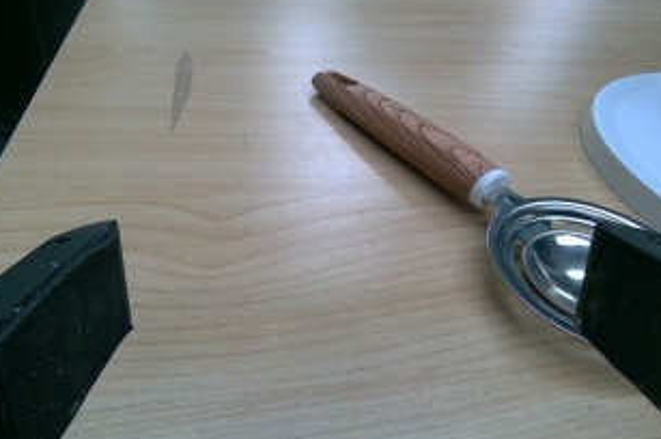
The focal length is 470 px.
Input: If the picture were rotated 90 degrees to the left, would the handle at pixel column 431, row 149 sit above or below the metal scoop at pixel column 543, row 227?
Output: Below.
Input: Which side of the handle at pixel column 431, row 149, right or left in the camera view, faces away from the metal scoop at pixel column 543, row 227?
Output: Left.
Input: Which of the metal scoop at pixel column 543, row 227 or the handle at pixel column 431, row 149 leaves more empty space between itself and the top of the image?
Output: The metal scoop.
